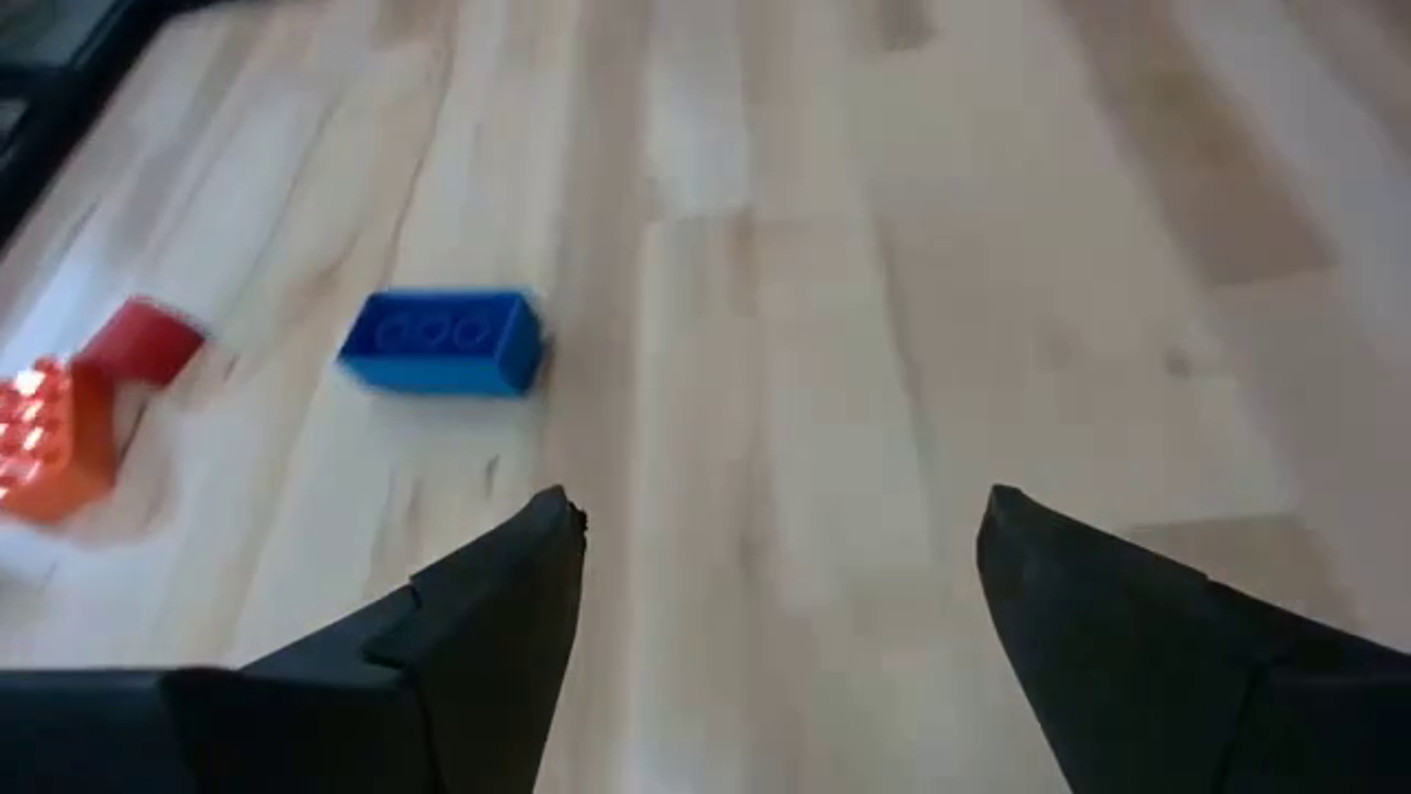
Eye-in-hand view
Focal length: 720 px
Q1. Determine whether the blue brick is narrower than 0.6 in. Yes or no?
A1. No.

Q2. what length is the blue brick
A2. 2.7 in.

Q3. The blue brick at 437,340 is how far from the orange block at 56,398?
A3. 6.4 in.

